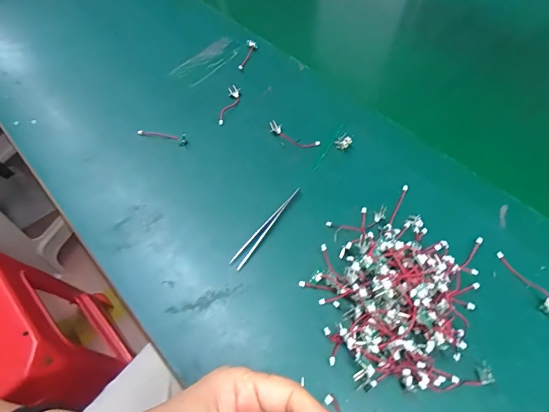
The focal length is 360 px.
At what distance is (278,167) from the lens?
40.0 cm

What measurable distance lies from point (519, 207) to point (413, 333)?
18.7cm

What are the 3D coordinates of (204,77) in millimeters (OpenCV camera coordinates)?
(-95, -175, 490)

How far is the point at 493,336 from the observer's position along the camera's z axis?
29.8 centimetres

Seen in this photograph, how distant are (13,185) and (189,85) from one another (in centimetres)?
107.0

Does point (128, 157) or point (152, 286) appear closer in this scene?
point (152, 286)

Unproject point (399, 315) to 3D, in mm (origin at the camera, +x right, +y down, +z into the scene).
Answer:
(100, 88, 289)

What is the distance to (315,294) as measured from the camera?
317mm

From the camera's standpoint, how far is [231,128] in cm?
43.9

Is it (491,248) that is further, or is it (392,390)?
(491,248)

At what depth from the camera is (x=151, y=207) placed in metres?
0.378

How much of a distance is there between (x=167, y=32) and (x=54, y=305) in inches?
32.98

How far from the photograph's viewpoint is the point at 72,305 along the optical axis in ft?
3.564

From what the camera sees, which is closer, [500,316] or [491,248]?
[500,316]

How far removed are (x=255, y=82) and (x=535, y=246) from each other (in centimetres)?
37.0

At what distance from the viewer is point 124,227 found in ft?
1.197

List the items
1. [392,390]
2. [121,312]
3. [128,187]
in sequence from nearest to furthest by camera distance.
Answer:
1. [392,390]
2. [128,187]
3. [121,312]

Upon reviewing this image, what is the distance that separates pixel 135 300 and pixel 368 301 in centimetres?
20.2

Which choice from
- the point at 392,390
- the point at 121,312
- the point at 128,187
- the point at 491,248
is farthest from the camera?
the point at 121,312

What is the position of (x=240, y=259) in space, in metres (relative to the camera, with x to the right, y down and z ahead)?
(-0.032, 0.050, 0.336)

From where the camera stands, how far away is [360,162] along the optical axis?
40.2cm

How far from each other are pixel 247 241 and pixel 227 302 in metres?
0.060

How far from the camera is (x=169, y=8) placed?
0.809m
